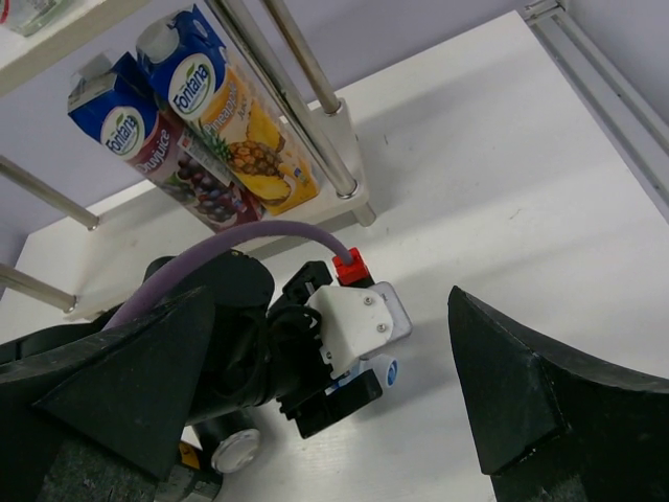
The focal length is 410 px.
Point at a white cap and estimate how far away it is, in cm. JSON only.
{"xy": [159, 41], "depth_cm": 34.2}
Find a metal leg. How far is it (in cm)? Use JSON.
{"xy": [31, 183], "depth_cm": 61.5}
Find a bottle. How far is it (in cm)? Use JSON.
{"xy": [24, 16], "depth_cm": 31.4}
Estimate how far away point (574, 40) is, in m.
0.573
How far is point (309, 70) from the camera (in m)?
0.519
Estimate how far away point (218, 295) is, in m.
0.220
